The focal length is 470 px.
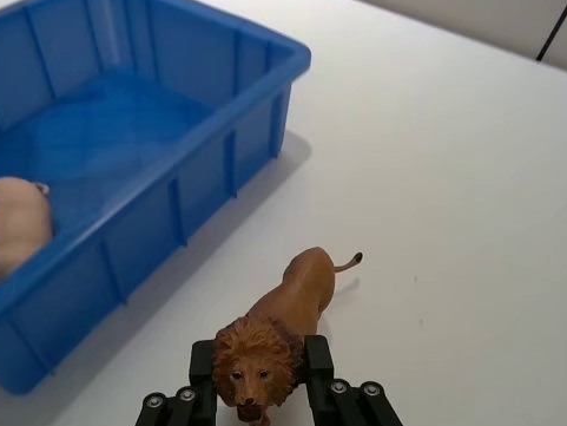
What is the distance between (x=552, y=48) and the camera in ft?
1.442

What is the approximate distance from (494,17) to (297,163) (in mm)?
268

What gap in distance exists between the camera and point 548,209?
314 mm

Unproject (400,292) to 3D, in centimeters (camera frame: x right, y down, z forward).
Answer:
(6.3, 4.3, 25.7)

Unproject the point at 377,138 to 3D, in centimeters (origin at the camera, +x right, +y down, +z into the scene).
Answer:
(6.7, -5.3, 34.5)

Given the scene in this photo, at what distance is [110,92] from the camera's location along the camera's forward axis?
344 millimetres

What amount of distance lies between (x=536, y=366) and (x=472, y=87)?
247 millimetres

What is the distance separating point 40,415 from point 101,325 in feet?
0.158

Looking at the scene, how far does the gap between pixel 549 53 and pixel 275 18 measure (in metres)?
0.251

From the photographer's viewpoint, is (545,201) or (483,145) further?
(483,145)

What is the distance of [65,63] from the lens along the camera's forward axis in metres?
0.324

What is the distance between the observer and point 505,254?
0.929ft

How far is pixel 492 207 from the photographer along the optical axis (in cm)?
30.9

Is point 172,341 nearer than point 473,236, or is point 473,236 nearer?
point 172,341

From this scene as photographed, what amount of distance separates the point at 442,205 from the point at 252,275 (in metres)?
0.135

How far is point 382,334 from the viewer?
9.37 inches

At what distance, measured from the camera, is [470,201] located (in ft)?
1.021

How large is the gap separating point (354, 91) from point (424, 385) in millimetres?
241

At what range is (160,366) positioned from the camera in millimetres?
212

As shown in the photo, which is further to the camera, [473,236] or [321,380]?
[473,236]

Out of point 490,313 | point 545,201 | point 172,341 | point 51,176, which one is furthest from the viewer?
point 545,201

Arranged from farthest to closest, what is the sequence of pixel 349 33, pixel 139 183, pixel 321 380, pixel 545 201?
pixel 349 33, pixel 545 201, pixel 139 183, pixel 321 380

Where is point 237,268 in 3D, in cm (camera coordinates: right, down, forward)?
(-2.6, 3.1, 25.4)
